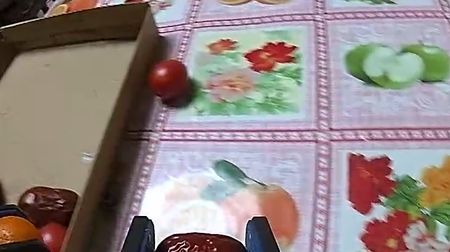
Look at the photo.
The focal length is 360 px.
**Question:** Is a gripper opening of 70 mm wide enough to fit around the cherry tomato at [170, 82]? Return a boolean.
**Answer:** True

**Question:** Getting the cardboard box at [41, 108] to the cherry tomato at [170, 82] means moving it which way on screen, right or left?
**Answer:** right

